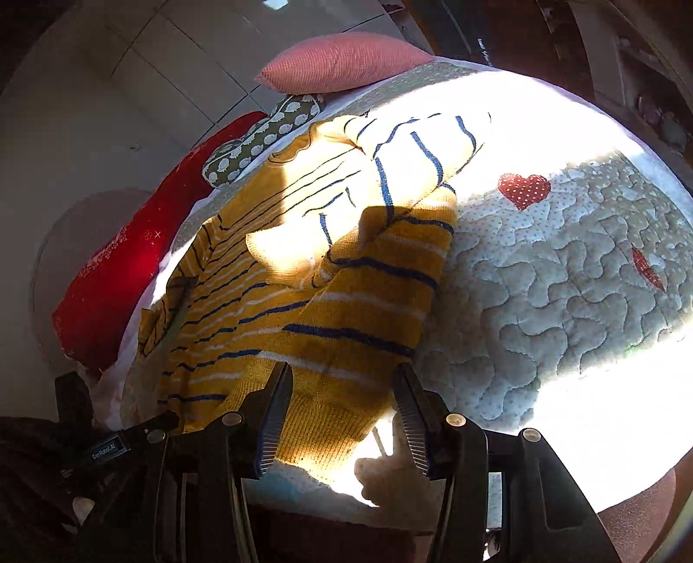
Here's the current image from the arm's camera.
What distance is the red pillow at (126, 269) from the camera at? Answer in a sentence. Answer: I'd estimate 64.5cm.
Given 9cm, is the spot at pixel (455, 117) nearer the camera than that? Answer: No.
How far into the scene is the quilt at (563, 269), counting from the camera? Answer in a sentence. Answer: That's 11.3cm.
